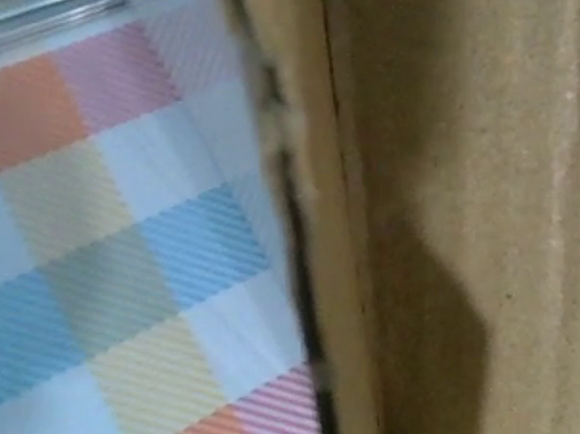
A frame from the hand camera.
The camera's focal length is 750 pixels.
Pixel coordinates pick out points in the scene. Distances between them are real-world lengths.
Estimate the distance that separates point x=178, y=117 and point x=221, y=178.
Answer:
68 millimeters
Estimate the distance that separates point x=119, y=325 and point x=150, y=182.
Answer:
128 millimeters
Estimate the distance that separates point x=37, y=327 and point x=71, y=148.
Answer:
156 millimeters
